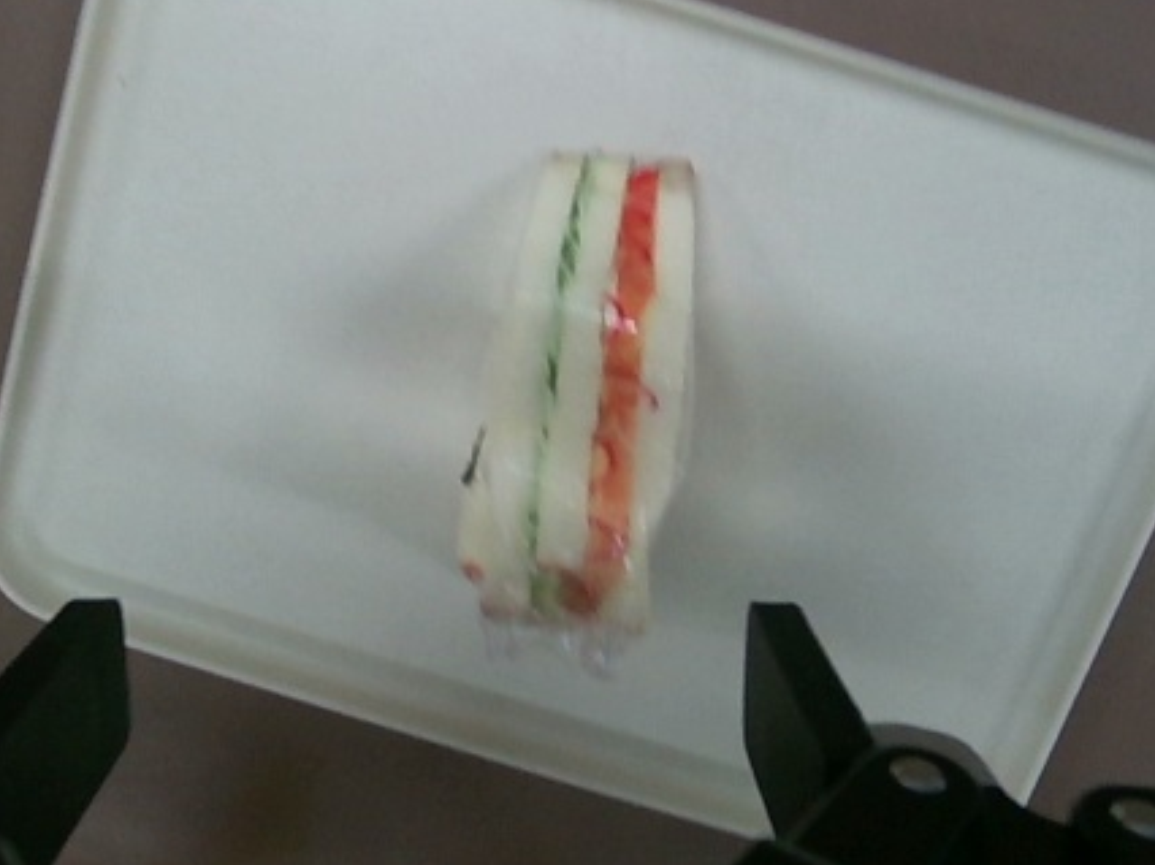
Give an estimate of the overall length of the sandwich. I need it in inches. No need to be exact. Answer: 6 inches
Not the length, the width: how wide is the tray? I need it in inches. No need to be exact. Answer: 11 inches
Okay, and how long is the tray? I need it in inches. No need to be exact. Answer: 15 inches
How far is the sandwich from me, looking through this camera? I need it in inches. No need to be exact. Answer: 12 inches
Would the sandwich make it through a 1 inch-wide passage? Answer: No
